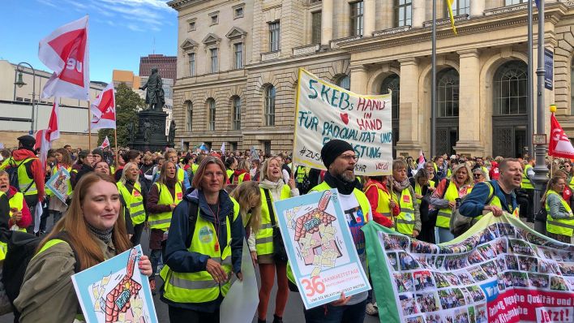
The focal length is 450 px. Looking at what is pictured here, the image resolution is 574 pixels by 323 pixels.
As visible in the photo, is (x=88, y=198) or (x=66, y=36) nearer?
(x=88, y=198)

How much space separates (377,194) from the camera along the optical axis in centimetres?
608

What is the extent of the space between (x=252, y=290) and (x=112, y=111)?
8.40 metres

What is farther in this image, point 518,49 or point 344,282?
point 518,49

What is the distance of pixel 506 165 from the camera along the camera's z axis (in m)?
4.64

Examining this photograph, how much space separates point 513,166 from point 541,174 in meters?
6.01

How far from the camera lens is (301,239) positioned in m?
3.11

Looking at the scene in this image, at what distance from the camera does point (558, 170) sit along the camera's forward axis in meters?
8.82

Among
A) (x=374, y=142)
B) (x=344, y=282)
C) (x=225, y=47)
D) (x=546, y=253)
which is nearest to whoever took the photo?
(x=344, y=282)

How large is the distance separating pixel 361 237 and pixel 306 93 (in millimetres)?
1858

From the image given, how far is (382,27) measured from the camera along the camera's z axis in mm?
31312

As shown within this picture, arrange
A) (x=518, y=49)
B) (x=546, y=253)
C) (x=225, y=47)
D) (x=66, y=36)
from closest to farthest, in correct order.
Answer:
1. (x=546, y=253)
2. (x=66, y=36)
3. (x=518, y=49)
4. (x=225, y=47)

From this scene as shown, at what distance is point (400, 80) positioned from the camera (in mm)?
29859

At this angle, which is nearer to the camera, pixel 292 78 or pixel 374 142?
pixel 374 142

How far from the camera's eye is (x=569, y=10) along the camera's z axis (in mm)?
23641

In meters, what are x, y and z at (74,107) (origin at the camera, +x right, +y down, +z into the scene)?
(-30.30, -7.71, 63.91)

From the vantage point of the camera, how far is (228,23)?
45062 mm

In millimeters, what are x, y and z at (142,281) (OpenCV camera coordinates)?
(-784, 648, 2422)

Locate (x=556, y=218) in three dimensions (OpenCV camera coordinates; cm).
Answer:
(456, 97, 757)

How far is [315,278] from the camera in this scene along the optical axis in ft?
10.0

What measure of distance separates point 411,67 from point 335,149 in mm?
26405

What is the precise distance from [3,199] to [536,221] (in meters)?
8.58

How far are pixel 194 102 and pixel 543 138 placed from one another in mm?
42272
